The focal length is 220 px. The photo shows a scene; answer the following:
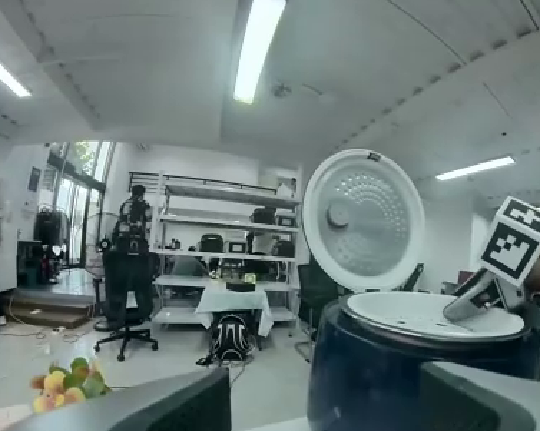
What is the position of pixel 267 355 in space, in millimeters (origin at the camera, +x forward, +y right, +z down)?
(1943, -92, 1422)

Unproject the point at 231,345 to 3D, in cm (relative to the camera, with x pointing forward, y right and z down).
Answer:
(183.9, -42.1, 120.2)

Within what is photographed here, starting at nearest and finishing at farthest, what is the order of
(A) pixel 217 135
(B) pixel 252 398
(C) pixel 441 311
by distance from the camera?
(C) pixel 441 311, (B) pixel 252 398, (A) pixel 217 135

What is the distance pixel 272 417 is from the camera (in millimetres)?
1049

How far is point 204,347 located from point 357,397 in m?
2.469

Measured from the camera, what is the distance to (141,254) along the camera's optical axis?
6.438 ft

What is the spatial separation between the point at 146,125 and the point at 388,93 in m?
3.241

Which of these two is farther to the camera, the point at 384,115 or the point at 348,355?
the point at 384,115

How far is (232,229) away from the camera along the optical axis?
3279mm

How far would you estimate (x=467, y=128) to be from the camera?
1.999 meters

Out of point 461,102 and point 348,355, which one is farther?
point 461,102

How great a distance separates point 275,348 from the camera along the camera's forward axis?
2124 millimetres

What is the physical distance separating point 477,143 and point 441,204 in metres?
2.263

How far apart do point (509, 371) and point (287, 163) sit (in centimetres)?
374.3

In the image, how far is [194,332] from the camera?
2.452 m

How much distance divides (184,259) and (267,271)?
1.303 meters

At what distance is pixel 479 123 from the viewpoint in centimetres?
184.0

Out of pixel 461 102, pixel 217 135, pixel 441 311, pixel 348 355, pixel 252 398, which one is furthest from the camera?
pixel 217 135

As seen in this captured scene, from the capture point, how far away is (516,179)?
8.188 ft

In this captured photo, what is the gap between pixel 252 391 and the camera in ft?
4.398

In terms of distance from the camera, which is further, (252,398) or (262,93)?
(262,93)

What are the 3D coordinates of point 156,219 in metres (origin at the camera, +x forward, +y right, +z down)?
(2.677, -1.397, 0.015)

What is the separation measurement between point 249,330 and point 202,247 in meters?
1.309
